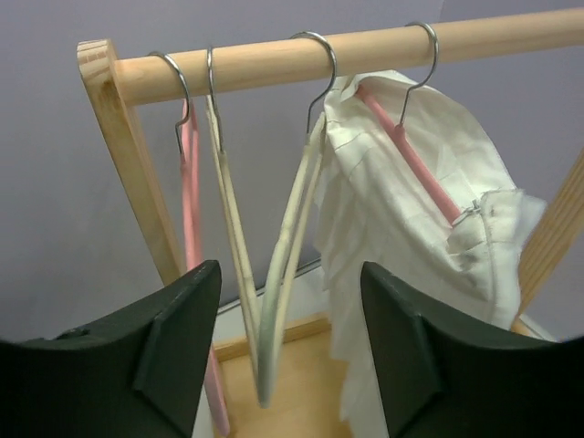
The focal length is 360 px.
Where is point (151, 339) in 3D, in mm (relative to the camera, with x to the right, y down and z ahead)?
(-31, 28, 81)

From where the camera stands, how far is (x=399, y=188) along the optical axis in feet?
0.938

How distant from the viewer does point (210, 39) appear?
18.84 inches

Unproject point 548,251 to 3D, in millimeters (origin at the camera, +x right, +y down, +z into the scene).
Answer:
(386, 50, 530)

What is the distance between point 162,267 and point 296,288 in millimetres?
523

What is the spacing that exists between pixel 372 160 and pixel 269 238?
48.4cm

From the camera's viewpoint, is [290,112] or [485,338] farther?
[290,112]

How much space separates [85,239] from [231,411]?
36.2cm

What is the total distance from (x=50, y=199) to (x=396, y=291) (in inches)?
20.72

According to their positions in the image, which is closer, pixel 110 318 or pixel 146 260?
pixel 110 318

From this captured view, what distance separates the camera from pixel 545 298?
27.43 inches

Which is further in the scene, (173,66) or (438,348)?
(173,66)

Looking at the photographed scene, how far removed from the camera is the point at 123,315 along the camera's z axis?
89 millimetres

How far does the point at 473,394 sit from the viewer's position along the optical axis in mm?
56

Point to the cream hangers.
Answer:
[292,247]

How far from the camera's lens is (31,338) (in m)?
0.597

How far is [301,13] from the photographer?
521 millimetres

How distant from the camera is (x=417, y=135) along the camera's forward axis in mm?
315
